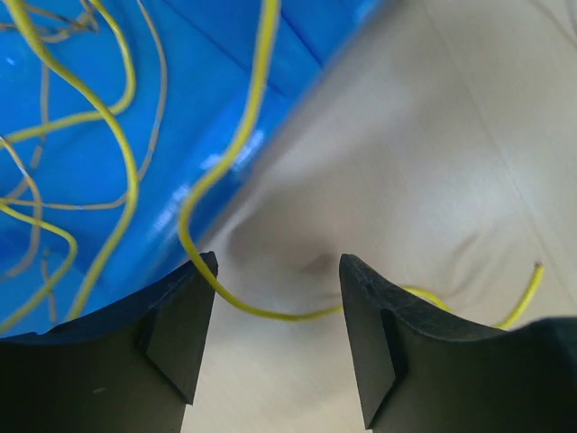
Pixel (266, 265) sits 17.3cm from the camera.
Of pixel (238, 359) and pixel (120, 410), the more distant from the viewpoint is pixel (238, 359).
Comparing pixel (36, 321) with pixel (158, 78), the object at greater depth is pixel (36, 321).
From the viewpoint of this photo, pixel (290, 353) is 18.3cm away.
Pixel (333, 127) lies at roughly 15.6cm from the camera.
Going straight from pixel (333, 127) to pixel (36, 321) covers 18.5cm.
